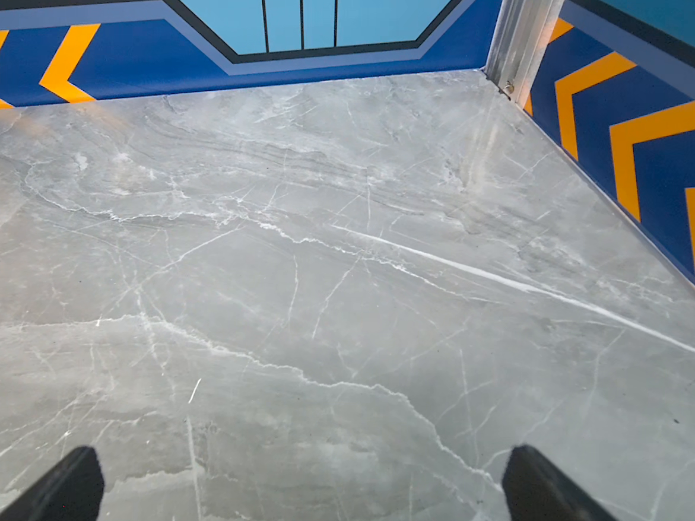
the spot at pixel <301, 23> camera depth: 38.8 cm.
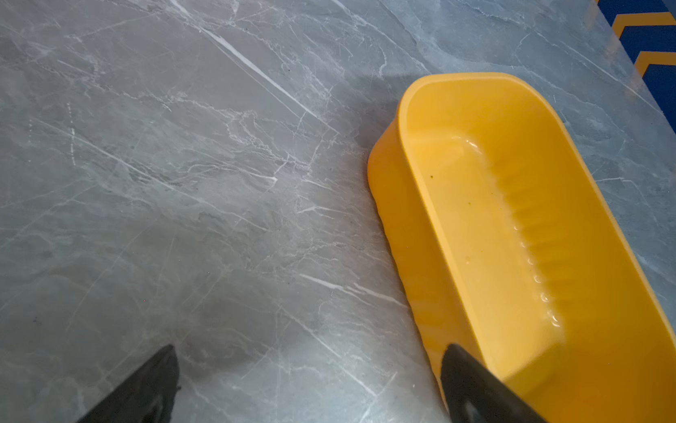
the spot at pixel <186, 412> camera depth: 14.1 cm.
